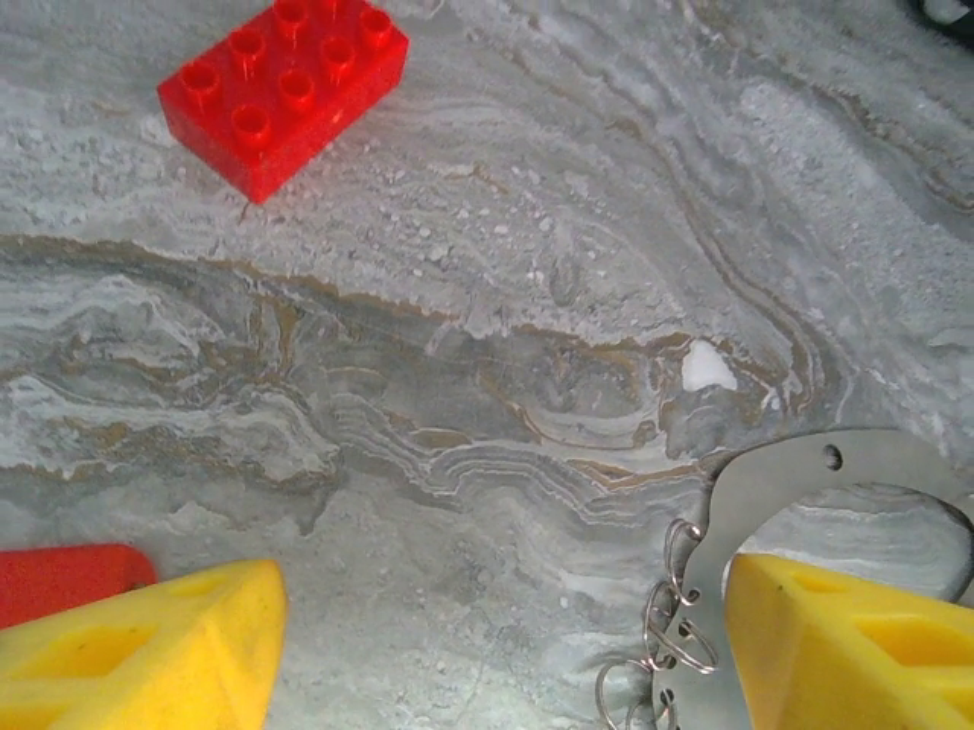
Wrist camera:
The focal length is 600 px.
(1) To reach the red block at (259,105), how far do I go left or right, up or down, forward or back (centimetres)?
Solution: 6.2 left, then 6.6 up, then 9.6 forward
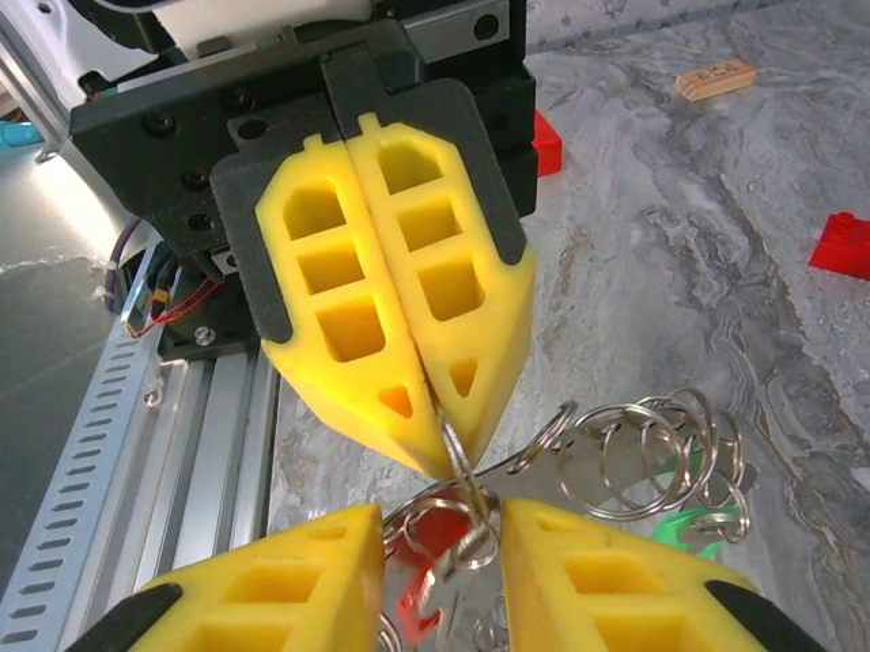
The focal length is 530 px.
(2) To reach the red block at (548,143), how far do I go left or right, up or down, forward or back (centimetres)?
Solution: 8.8 right, then 2.5 up, then 36.8 forward
